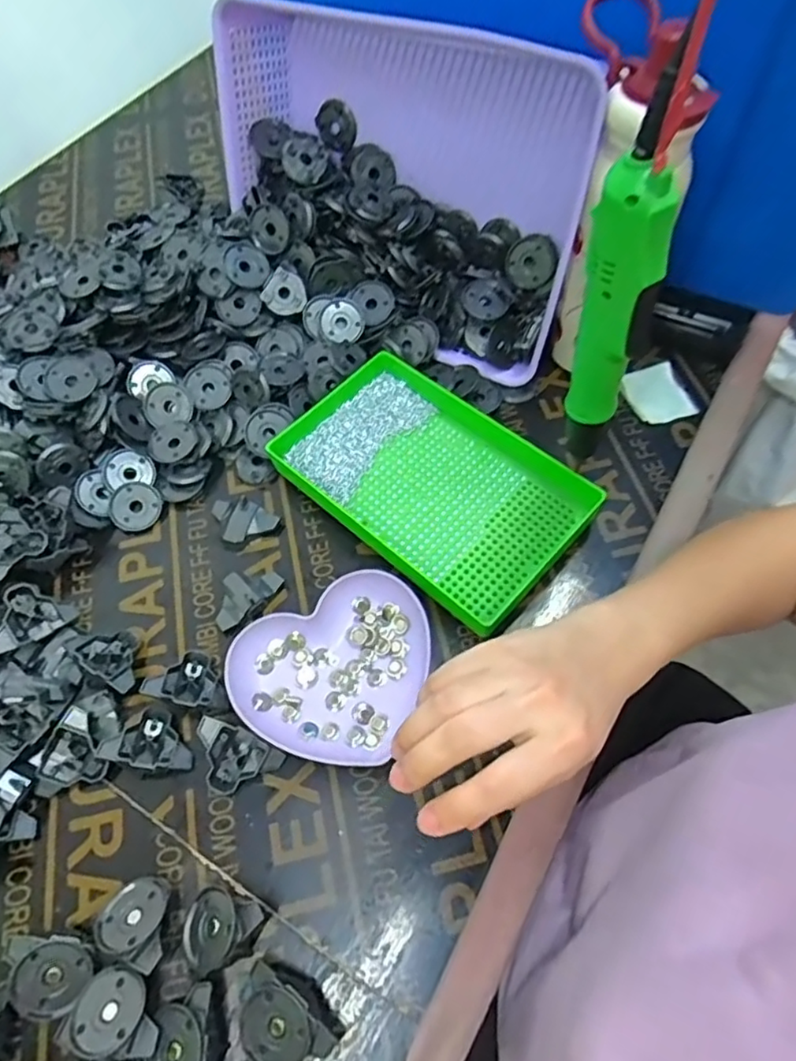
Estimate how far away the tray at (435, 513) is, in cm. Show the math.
Edge pixels: (326, 397), (545, 575)
True span parallel to the image plane ≈ 24.4 cm
Span in pixels = √((545 − 326)² + (575 − 397)²) = 282 px
Focal length ≈ 620 px
Distance = focal length × true span / span in pixels = 620 × 24.4 / 282 = 53.6 cm
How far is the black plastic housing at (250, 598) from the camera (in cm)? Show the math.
Edge pixels: (218, 628), (283, 578)
True span parallel to the image plane ≈ 6.7 cm
Span in pixels = √((283 − 218)² + (628 − 578)²) = 82 px
Distance = focal length × true span / span in pixels = 620 × 6.7 / 82 = 50.7 cm
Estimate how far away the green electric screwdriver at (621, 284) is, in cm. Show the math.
Edge pixels: (646, 159), (585, 457)
True span parallel to the image plane ≈ 18.7 cm
Span in pixels = √((646 − 585)² + (457 − 159)²) = 304 px
Distance = focal length × true span / span in pixels = 620 × 18.7 / 304 = 38.1 cm
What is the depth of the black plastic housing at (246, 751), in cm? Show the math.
Edge pixels: (206, 755), (285, 755)
True span parallel to the image plane ≈ 5.5 cm
Span in pixels = 285 − 206 = 79 px
Distance = focal length × true span / span in pixels = 620 × 5.5 / 79 = 43.2 cm
